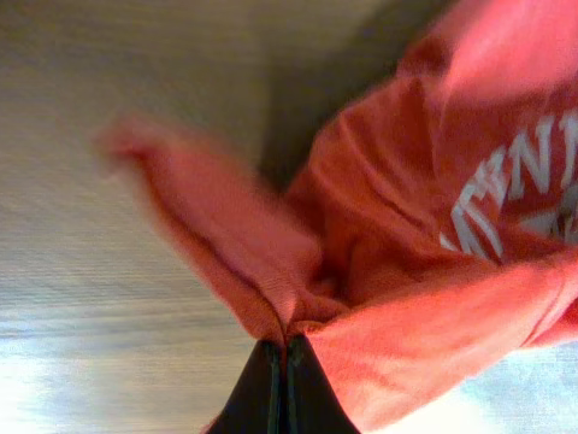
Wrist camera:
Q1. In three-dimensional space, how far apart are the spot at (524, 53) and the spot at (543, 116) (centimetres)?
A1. 3.8 centimetres.

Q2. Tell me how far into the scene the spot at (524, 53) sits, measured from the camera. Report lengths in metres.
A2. 0.218 metres.

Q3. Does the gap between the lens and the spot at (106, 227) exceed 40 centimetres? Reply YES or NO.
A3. NO.

